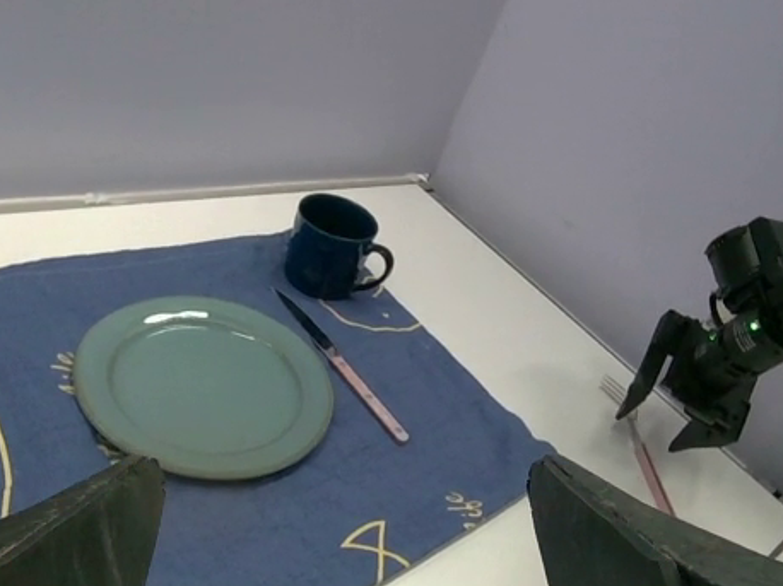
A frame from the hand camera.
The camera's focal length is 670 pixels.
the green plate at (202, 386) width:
22cm
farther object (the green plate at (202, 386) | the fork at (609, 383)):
the fork
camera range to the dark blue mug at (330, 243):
69cm
